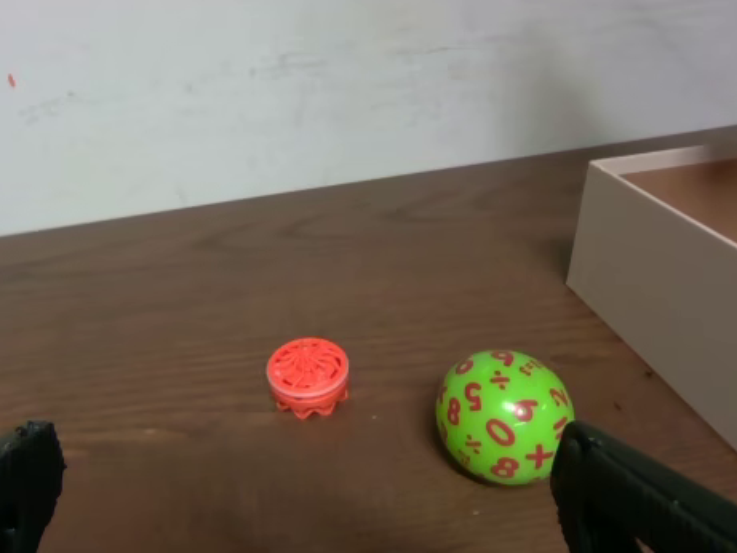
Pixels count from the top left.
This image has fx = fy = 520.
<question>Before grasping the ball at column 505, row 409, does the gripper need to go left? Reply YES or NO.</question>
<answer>NO.</answer>
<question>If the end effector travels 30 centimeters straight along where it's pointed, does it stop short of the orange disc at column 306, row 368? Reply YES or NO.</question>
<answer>NO.</answer>
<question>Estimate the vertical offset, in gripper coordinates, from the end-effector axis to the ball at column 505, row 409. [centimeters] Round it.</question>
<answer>The TCP, moving up or down in the gripper's frame to center on the ball at column 505, row 409, needs to go 9 centimeters down.</answer>
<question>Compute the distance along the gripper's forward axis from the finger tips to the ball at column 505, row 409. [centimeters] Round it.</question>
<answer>11 centimeters.</answer>
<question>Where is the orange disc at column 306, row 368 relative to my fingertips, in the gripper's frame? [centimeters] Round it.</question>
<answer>Right: 1 centimeter, down: 13 centimeters and forward: 19 centimeters.</answer>
